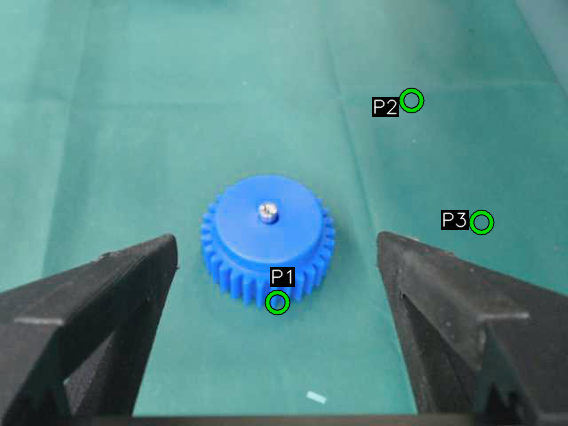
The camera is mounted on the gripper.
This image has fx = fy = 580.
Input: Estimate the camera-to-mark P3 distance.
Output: 0.443 m
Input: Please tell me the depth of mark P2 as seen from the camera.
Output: 0.516 m
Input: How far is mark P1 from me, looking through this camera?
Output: 0.395 m
